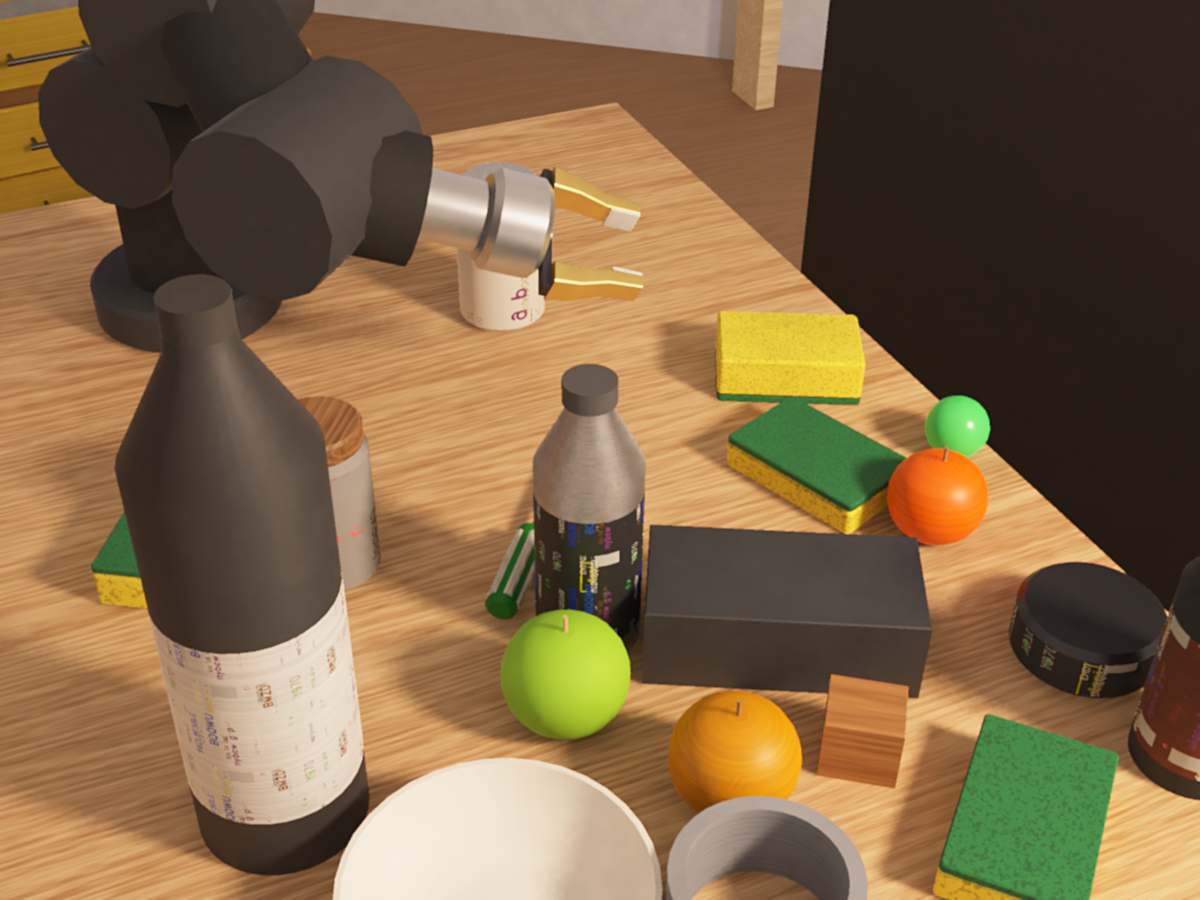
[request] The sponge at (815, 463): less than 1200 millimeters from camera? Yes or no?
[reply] yes
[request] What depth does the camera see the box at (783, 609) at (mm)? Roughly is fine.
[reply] 819 millimeters
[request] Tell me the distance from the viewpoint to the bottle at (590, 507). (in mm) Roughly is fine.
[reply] 789 millimeters
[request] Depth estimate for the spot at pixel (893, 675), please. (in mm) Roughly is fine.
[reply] 832 millimeters
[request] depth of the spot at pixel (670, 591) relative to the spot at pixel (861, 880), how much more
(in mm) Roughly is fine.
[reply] 143 millimeters
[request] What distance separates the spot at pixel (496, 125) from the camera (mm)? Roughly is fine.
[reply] 1430 millimeters
